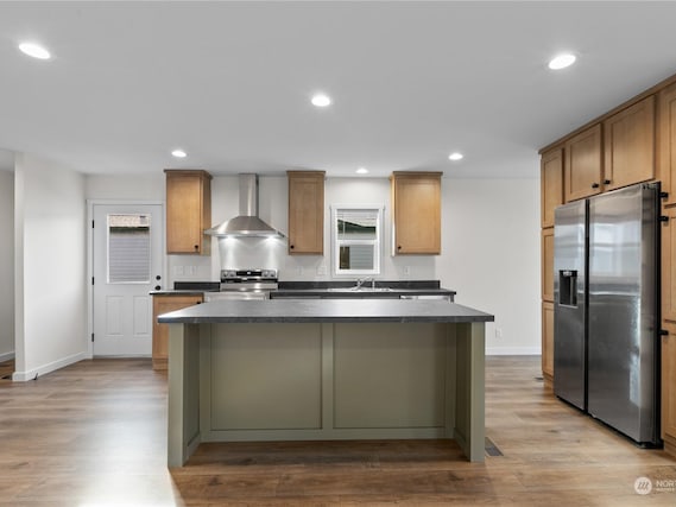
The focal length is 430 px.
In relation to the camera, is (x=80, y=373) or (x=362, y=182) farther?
(x=362, y=182)

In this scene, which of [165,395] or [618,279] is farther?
[165,395]

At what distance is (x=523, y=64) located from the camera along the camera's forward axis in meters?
2.48

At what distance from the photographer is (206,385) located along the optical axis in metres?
2.82

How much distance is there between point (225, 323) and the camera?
2.59m

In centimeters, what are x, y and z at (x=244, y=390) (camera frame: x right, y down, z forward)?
(-62, 90, 284)

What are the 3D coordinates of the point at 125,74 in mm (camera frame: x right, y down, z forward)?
(-1279, -1079, 2604)

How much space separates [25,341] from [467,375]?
4470 millimetres

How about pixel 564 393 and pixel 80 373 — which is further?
pixel 80 373

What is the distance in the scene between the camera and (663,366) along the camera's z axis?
2683mm

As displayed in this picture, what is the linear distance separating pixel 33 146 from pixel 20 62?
7.21 feet

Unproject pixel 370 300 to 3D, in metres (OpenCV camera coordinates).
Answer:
(0.26, 0.39, 3.54)

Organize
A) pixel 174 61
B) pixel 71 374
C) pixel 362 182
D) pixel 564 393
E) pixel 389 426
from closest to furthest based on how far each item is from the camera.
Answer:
pixel 174 61 → pixel 389 426 → pixel 564 393 → pixel 71 374 → pixel 362 182

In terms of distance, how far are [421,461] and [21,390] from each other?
12.6ft

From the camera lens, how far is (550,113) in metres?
3.29

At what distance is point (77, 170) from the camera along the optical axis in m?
5.40

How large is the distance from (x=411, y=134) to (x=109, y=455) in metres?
3.31

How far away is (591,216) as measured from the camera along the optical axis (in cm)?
327

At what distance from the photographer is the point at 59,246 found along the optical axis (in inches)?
202

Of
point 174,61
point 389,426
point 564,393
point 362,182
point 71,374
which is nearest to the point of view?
point 174,61

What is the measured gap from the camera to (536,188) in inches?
228

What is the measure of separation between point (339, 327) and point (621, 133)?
247 centimetres

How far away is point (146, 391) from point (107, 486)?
185 centimetres
